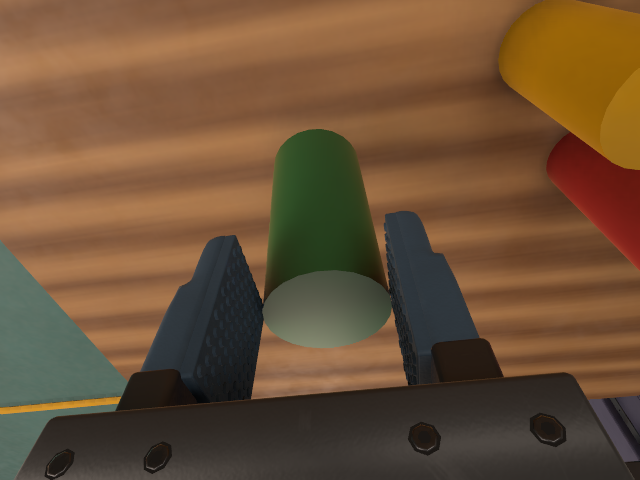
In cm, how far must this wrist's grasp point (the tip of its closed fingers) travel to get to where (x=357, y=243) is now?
1.7

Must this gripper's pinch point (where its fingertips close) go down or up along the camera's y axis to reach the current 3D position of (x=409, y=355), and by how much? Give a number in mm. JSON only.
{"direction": "down", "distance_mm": 18}

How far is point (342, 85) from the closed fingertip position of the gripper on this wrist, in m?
0.138

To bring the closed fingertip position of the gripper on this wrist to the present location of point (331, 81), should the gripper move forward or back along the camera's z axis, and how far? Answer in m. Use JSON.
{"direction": "forward", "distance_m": 0.090}

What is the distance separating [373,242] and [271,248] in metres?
0.040

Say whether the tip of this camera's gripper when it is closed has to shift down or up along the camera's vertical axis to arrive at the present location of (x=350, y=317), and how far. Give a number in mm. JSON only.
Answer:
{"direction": "down", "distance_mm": 20}

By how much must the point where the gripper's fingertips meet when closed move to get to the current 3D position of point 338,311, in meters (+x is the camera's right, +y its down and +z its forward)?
(0.007, 0.017, 0.007)

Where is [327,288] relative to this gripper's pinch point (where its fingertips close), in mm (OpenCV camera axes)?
(3, 7, -3)

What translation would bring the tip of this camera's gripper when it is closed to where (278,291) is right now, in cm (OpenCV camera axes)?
(-1.4, 0.8, -0.3)

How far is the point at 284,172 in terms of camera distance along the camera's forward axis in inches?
6.95

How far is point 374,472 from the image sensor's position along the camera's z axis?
0.177 feet

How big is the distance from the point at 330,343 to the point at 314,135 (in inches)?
4.06

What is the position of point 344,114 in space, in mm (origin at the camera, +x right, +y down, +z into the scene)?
(15, -79, 234)

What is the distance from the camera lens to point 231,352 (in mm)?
105

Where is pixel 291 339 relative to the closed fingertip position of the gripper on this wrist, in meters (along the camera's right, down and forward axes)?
(-0.011, 0.031, 0.018)

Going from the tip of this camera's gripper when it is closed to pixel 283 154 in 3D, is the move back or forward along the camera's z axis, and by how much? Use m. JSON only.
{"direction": "forward", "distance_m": 0.060}

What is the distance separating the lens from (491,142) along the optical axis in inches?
9.64

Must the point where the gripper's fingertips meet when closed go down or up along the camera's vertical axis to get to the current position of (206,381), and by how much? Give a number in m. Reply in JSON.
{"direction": "down", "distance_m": 0.024}

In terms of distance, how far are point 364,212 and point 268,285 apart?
5.2cm

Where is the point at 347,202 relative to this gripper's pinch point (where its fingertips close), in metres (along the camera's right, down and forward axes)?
(0.012, -0.025, 0.022)
